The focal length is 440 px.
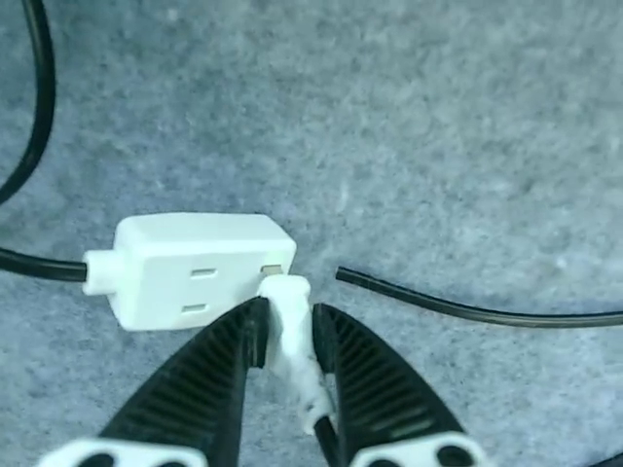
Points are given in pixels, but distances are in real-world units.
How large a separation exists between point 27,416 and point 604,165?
0.164 meters

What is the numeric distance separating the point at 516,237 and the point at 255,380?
0.077 meters

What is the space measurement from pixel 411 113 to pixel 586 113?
34mm

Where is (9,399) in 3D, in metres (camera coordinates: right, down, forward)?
(-0.089, 0.047, 0.124)

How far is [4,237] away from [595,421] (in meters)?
0.168

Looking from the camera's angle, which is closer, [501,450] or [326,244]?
[326,244]

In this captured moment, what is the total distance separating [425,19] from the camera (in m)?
0.076

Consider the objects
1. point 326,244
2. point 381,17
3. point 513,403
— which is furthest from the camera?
point 513,403

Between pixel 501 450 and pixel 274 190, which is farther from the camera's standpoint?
pixel 501 450

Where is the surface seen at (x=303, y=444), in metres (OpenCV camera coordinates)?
(-0.006, 0.065, 0.137)

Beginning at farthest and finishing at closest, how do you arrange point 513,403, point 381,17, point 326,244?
point 513,403 > point 326,244 > point 381,17

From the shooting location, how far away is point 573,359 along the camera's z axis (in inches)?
4.69

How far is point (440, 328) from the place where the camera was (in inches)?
4.42

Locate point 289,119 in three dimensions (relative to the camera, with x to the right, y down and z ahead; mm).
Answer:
(-6, -22, 84)

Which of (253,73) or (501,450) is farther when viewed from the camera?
(501,450)

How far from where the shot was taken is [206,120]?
0.084m

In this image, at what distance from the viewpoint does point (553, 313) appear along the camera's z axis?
111 mm

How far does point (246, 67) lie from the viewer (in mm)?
79

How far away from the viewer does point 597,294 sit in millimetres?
108

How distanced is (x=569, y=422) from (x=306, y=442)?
0.265ft

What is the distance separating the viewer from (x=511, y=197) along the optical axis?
9.3 cm

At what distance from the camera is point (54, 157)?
0.088m

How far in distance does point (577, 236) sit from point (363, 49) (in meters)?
0.064
